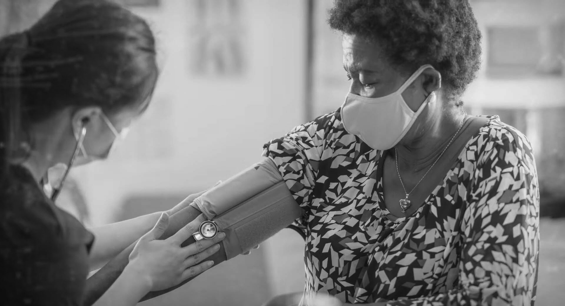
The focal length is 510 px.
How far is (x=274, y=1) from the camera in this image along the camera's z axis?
3184 mm

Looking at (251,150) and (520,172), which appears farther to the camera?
(251,150)

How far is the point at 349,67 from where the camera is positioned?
1198 mm

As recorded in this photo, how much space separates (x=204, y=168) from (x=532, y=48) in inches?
70.8

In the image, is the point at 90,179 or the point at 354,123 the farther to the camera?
the point at 90,179

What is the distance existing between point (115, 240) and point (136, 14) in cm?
60

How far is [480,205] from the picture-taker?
3.47ft

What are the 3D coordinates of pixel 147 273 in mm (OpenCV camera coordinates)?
(-295, 265, 1118)

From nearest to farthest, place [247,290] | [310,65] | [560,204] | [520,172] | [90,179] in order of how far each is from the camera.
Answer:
[520,172] → [90,179] → [247,290] → [560,204] → [310,65]

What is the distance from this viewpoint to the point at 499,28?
2.54 meters

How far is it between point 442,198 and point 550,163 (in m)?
1.78

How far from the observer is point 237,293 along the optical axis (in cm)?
212

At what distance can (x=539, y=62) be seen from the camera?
8.54ft

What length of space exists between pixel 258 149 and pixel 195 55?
25.1 inches

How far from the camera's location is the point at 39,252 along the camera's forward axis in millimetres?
909

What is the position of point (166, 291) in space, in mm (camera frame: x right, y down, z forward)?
(-281, 336, 1242)

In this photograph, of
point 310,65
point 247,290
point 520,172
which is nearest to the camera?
point 520,172

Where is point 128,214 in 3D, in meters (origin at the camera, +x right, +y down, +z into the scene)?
(-0.60, 0.24, 1.97)

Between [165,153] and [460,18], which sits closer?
[460,18]

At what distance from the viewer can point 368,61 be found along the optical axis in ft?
3.78

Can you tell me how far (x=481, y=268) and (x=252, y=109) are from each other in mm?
2226

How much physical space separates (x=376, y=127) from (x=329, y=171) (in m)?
0.20

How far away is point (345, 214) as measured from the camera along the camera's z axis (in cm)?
125
